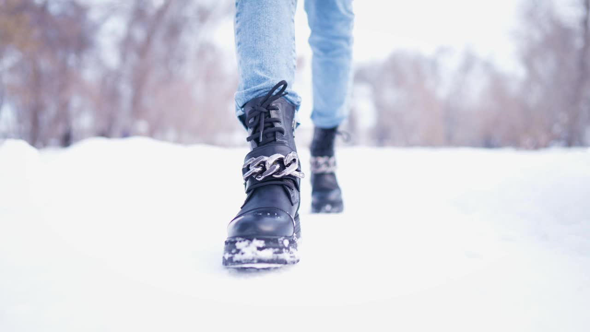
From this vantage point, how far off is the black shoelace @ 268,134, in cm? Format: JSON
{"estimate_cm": 61.7}

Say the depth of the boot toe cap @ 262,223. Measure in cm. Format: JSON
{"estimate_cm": 53.5}

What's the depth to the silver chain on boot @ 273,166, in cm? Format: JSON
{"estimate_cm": 58.9}

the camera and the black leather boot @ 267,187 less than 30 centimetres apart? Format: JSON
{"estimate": false}

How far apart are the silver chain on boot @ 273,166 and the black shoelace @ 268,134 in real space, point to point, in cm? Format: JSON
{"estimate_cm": 5.6}

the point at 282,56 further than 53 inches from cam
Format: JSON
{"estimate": false}

